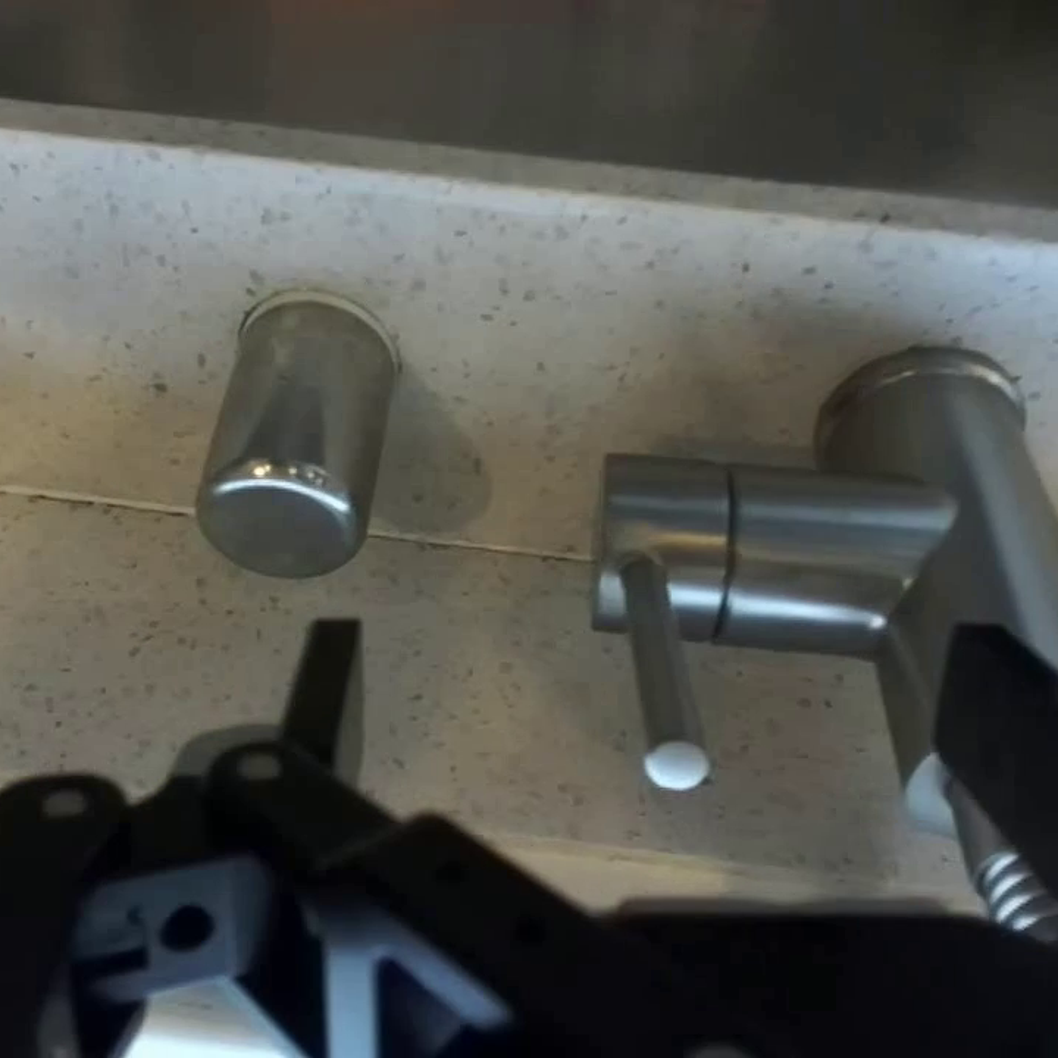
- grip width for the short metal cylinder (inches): 1.6
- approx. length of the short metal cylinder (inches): 3.1
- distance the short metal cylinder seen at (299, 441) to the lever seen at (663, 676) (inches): 4.3
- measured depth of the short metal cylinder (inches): 10.1
